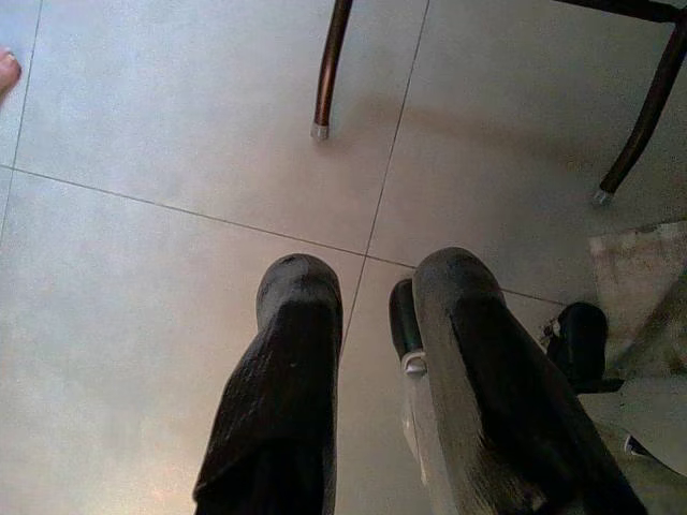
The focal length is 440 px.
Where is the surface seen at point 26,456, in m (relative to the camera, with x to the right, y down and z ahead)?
(-0.535, 0.331, 0.709)

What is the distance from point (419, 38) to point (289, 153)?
25.0 cm

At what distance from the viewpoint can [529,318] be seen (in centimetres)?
64.1

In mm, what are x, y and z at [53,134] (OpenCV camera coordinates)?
(-464, -189, 670)

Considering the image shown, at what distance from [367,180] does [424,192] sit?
0.277ft

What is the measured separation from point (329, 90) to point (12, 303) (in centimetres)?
60.6

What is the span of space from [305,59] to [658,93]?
1.481ft

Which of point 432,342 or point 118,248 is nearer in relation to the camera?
point 432,342

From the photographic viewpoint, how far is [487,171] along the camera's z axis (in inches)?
24.73

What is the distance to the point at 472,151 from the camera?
62.7cm

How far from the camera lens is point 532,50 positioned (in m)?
0.615

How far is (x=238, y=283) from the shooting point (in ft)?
2.163

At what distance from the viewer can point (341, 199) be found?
0.643m

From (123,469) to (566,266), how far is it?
0.760 meters

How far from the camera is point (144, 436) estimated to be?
0.691 metres

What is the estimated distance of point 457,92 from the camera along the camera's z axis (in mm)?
624

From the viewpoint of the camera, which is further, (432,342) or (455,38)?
(455,38)

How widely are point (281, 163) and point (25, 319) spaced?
1.600 ft

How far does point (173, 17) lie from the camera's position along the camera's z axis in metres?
0.643

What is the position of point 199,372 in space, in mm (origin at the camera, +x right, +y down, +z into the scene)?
(-236, 182, 676)

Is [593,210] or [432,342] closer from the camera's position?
[432,342]
